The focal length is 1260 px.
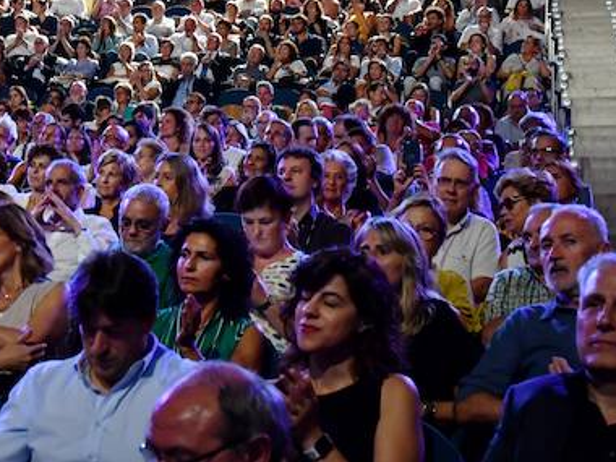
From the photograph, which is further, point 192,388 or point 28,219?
point 28,219

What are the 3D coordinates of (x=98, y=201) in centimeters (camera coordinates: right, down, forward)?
(-110, -15, 657)

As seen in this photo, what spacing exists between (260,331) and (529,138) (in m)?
3.41

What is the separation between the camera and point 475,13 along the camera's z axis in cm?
1181

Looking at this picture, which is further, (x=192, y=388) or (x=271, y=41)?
(x=271, y=41)

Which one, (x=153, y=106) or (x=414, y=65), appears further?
(x=414, y=65)

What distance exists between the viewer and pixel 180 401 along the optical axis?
1931 mm

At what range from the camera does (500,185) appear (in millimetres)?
4775

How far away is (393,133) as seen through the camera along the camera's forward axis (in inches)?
298

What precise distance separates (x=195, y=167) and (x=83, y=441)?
89.0 inches

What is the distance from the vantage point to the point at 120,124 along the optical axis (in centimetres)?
843

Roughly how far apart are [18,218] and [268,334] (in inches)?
36.8

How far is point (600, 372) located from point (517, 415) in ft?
0.58

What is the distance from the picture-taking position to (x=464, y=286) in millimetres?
4380

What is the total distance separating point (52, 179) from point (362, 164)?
1.58 meters

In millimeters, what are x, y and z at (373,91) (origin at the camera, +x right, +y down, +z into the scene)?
(486, -1041, 9481)

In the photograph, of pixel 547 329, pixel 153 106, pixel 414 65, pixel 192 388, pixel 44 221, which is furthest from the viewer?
pixel 414 65

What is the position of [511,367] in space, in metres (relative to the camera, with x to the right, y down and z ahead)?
(0.49, 0.33, 3.21)

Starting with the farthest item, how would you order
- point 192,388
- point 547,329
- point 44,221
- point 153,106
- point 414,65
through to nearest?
point 414,65 > point 153,106 > point 44,221 > point 547,329 > point 192,388

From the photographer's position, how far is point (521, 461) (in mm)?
2477

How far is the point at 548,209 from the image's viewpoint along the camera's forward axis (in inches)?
150

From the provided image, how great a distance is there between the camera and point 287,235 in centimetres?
443

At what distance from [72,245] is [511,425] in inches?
112
